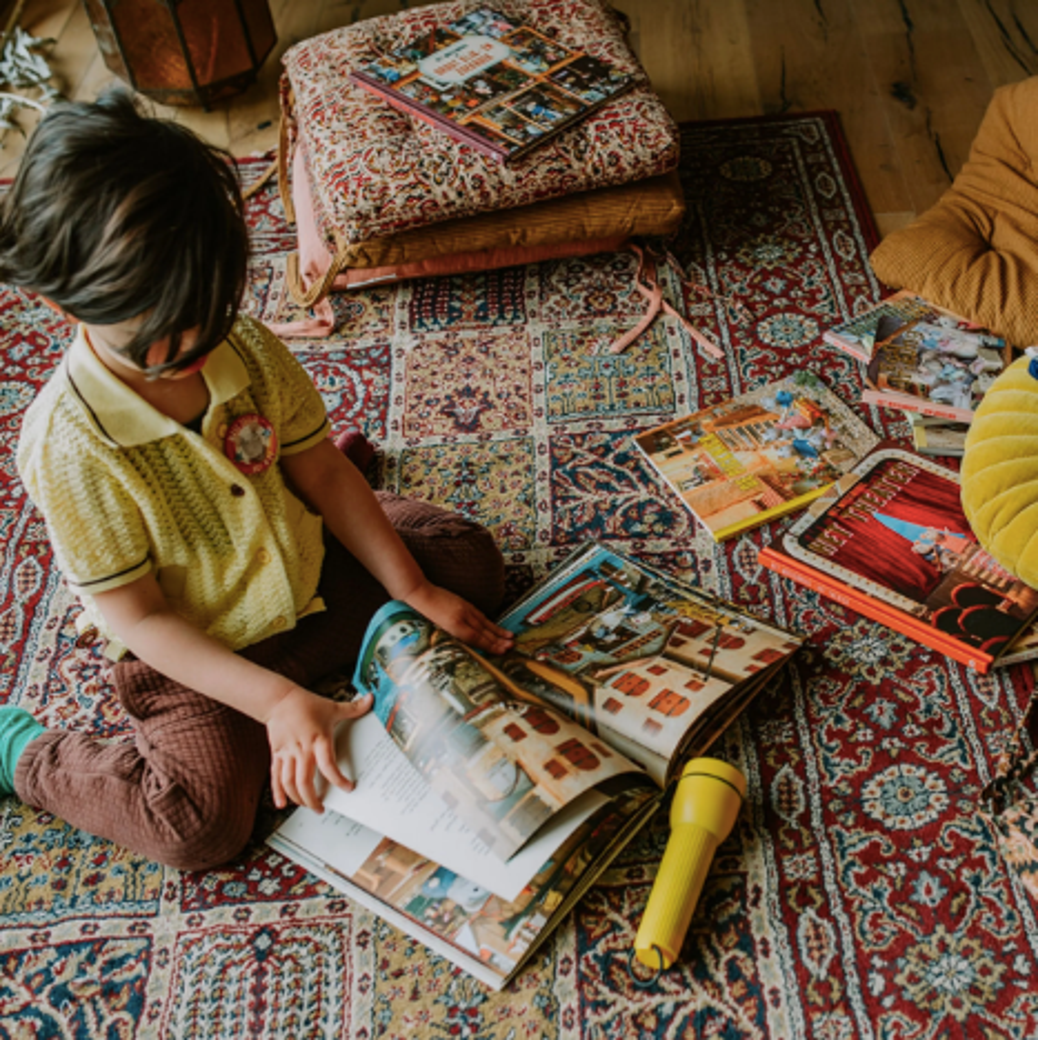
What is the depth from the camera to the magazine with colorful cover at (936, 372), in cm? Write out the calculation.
Opposite edges: (876, 342), (1004, 369)
Physical size across the line of sight: about 17.6 cm
Apparent size = sqrt((1004 - 876)^2 + (369 - 342)^2) = 131 px
Focal length: about 1040 px
Distance from the camera = focal length * physical size / apparent size = 1040 * 17.6 / 131 = 139.7 cm
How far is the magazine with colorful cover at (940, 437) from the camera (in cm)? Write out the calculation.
Opposite edges: (905, 412), (968, 424)
Physical size across the line of sight: about 8.2 cm
Apparent size = sqrt((968 - 905)^2 + (424 - 412)^2) = 64 px
Distance from the camera = focal length * physical size / apparent size = 1040 * 8.2 / 64 = 133.2 cm
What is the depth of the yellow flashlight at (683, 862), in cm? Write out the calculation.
Opposite edges: (720, 760), (651, 968)
Physical size across the line of sight: about 19.8 cm
Apparent size = sqrt((720 - 651)^2 + (968 - 760)^2) = 219 px
Distance from the camera = focal length * physical size / apparent size = 1040 * 19.8 / 219 = 94.0 cm
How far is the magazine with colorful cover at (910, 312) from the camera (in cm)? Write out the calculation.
Opposite edges: (823, 339), (984, 331)
Physical size across the line of sight: about 22.9 cm
Apparent size = sqrt((984 - 823)^2 + (339 - 331)^2) = 161 px
Distance from the camera = focal length * physical size / apparent size = 1040 * 22.9 / 161 = 147.9 cm
